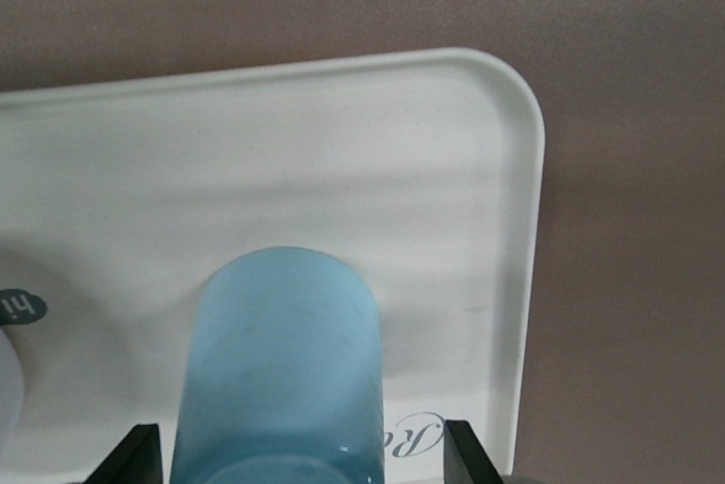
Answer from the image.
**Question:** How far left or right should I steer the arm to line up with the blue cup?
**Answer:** 4 millimeters left

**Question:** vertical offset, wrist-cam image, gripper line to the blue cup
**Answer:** 28 millimeters up

